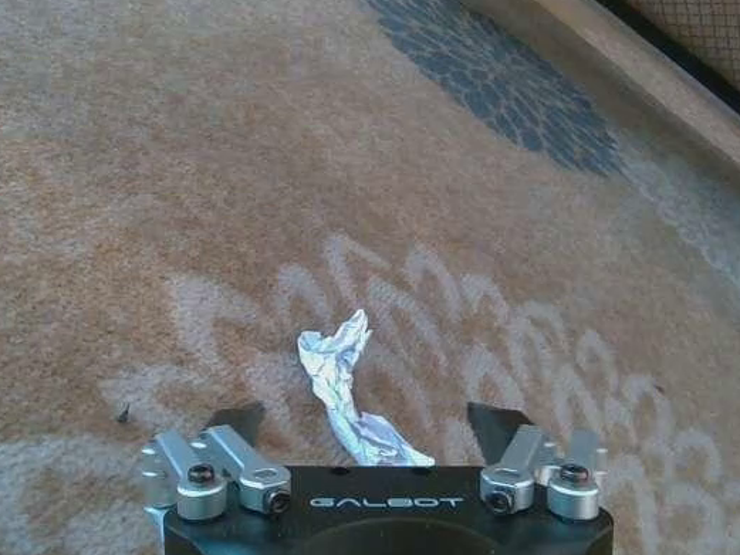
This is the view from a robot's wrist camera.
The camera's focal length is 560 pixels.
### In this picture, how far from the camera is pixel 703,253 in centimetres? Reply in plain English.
Pixel 703,253 has a depth from the camera of 62.4 centimeters.

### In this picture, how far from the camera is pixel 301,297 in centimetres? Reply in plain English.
Pixel 301,297 has a depth from the camera of 27.2 centimeters.

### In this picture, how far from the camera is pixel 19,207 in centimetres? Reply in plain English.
Pixel 19,207 has a depth from the camera of 22.1 centimeters.

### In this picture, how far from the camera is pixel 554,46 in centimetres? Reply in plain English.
Pixel 554,46 has a depth from the camera of 92.5 centimeters.

